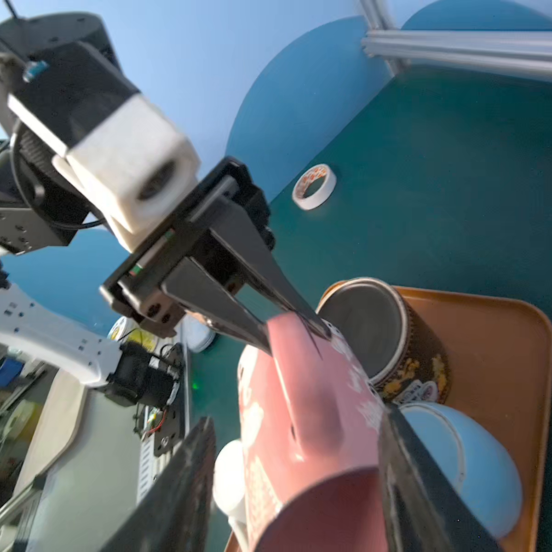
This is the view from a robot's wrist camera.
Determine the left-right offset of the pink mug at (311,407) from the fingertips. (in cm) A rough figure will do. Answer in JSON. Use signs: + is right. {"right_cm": 1}
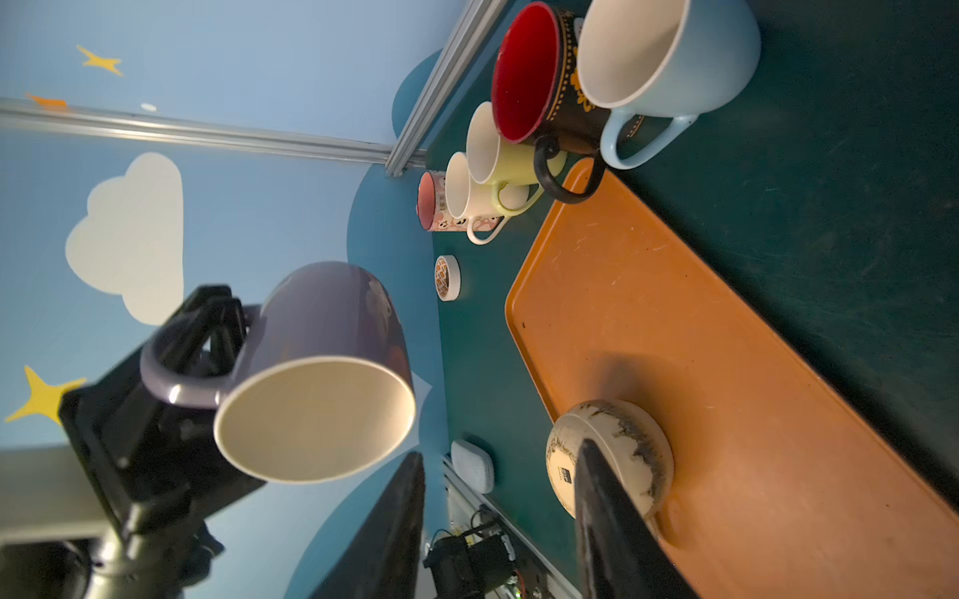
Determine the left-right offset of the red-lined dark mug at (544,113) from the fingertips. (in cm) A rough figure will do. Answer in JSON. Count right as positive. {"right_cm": 5}
